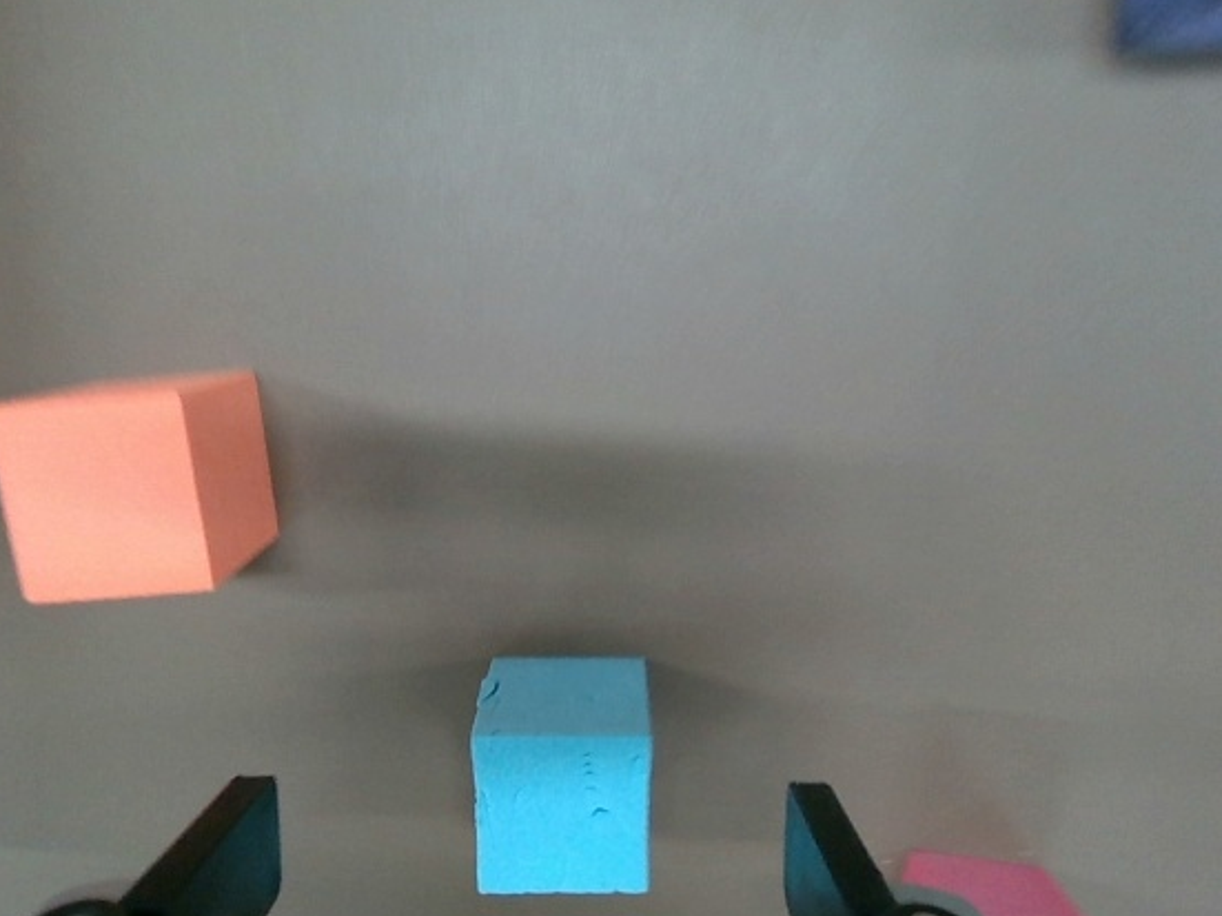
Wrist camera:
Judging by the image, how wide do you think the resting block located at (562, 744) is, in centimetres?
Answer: 5.6
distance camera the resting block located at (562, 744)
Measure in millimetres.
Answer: 276
